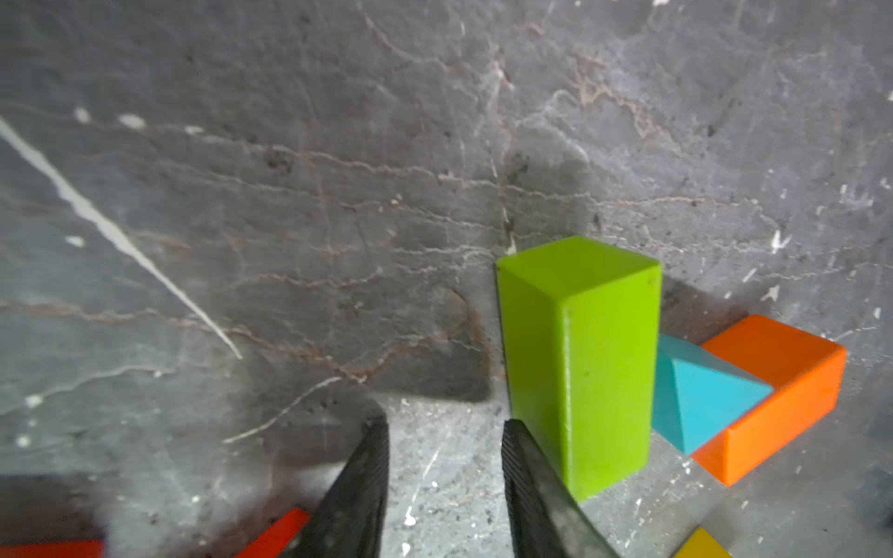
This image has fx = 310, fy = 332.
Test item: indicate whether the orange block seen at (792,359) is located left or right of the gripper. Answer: Right
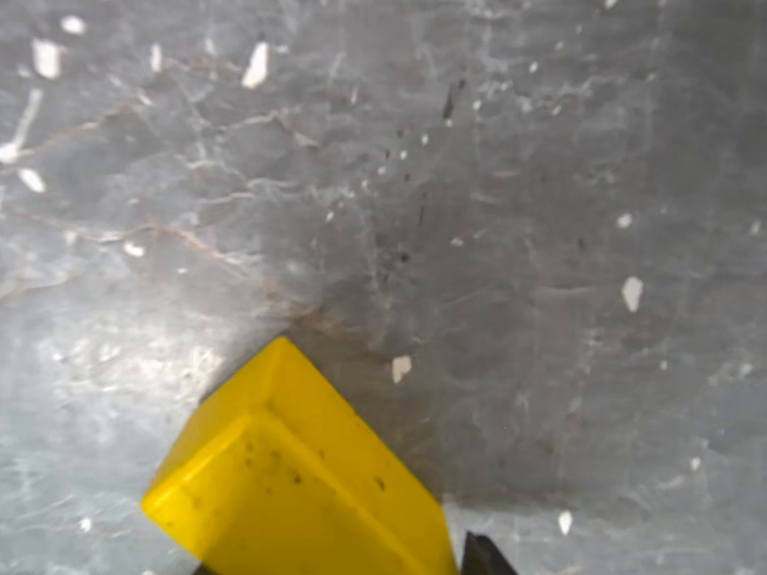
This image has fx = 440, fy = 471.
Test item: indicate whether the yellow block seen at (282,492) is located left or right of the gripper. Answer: Left
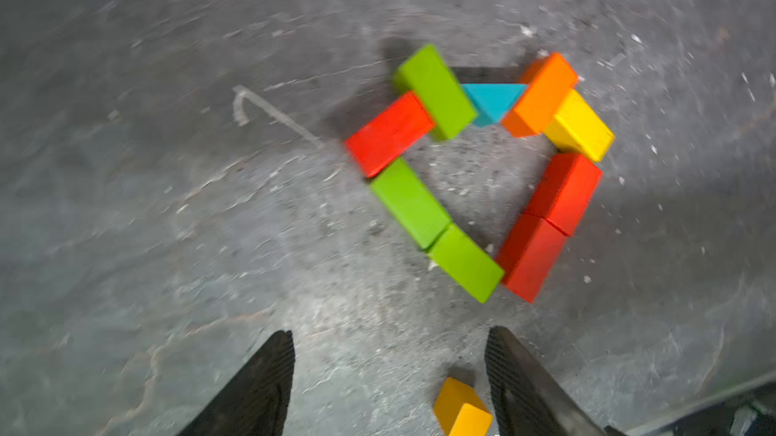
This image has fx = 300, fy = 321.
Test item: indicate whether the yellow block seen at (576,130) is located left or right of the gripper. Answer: Right
